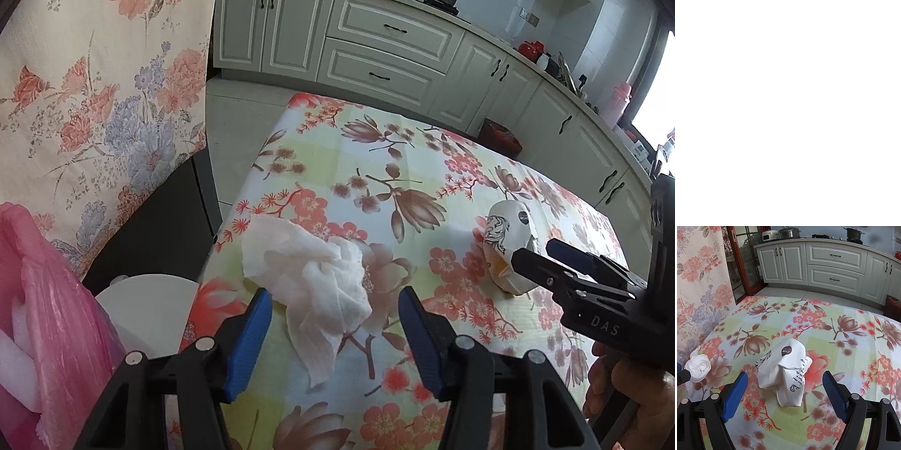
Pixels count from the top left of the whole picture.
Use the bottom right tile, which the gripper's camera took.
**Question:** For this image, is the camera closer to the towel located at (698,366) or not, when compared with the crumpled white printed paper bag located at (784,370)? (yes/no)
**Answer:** no

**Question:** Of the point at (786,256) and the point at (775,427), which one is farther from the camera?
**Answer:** The point at (786,256) lies farther out.

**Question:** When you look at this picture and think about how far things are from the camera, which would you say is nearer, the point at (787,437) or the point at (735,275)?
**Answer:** The point at (787,437) is closer.

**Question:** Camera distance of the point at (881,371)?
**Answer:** About 5 inches from the camera.

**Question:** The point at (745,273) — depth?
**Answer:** The point at (745,273) sits about 59 inches away.

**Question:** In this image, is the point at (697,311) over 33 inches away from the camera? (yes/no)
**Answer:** no

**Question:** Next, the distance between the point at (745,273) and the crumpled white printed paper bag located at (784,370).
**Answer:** Straight line: 73 inches.

